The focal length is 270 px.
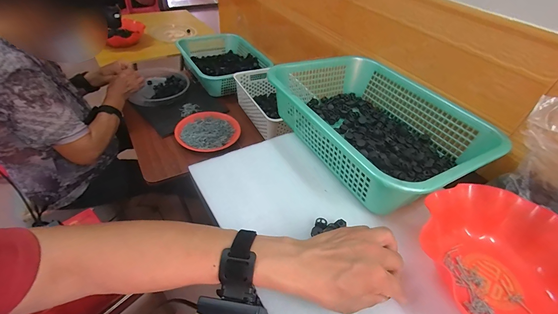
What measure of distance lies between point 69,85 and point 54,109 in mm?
175

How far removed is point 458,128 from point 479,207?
18.2 cm

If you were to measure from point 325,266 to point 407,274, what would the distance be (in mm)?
156

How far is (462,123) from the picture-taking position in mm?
522

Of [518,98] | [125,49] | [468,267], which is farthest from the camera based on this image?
[125,49]

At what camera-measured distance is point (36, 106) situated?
61.3 centimetres

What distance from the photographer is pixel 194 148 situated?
803 mm

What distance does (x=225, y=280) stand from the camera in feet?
0.913

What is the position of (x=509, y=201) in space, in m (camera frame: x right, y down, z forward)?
(0.339, 0.066, 0.401)

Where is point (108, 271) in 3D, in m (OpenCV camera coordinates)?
(-0.170, 0.114, 0.272)

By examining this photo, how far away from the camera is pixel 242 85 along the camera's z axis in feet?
3.287

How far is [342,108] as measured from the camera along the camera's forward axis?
25.09 inches

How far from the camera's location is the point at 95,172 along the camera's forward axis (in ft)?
2.692

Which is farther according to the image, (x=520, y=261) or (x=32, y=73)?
(x=32, y=73)

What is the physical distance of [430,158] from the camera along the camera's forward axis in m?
0.521

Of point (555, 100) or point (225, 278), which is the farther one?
point (555, 100)

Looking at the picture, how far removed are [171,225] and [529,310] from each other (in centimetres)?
44.9

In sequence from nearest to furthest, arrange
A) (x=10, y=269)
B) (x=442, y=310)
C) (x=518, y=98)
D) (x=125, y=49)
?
(x=10, y=269)
(x=442, y=310)
(x=518, y=98)
(x=125, y=49)

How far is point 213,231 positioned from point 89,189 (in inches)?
26.92

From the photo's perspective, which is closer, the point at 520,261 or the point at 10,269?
the point at 10,269

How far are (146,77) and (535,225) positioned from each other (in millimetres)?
1154

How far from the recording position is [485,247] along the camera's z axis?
0.399 meters

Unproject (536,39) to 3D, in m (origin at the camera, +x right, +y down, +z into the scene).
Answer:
(0.400, -0.182, 0.425)
